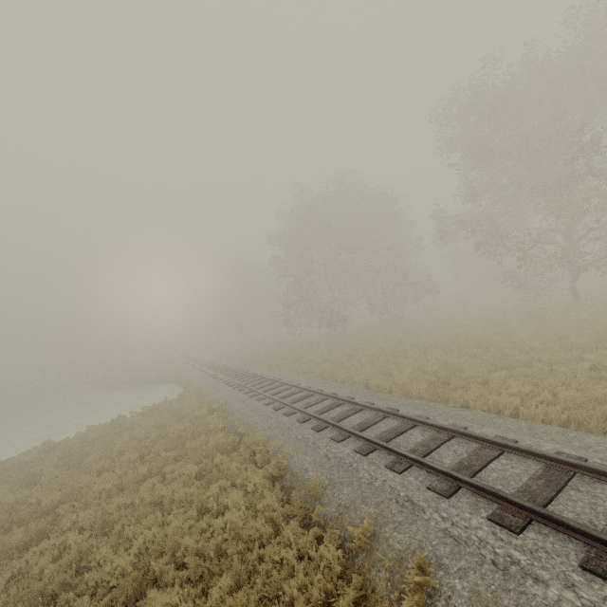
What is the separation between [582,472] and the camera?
540 centimetres

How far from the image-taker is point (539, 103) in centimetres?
1759

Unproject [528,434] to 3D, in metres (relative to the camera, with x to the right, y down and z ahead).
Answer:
(5.40, 3.15, 7.28)

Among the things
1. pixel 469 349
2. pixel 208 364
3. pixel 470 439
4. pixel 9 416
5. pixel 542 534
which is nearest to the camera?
pixel 542 534

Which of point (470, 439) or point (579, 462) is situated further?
point (470, 439)

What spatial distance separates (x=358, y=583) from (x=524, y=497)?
3164mm

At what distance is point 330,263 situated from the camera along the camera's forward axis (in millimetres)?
31656

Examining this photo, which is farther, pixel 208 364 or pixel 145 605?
pixel 208 364

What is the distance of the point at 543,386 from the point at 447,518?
23.3 feet

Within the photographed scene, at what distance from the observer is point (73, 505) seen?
10.4 m

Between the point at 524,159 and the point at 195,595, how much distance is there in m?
23.6

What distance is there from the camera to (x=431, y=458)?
7066 mm

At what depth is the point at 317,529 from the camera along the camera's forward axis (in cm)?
629

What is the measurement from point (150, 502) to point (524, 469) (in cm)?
997

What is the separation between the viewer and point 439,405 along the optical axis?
10234 mm

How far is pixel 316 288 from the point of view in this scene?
103 ft

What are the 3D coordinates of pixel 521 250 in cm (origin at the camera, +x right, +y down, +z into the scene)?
(1362, -329, 1898)

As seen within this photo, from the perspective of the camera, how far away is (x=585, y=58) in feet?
51.8

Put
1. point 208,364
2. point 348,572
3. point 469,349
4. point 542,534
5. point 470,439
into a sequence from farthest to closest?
point 208,364 → point 469,349 → point 470,439 → point 348,572 → point 542,534

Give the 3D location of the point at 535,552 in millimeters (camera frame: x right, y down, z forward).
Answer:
(3274, 3515, 4285)

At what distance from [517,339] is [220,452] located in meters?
15.2

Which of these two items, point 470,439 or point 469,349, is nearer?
point 470,439
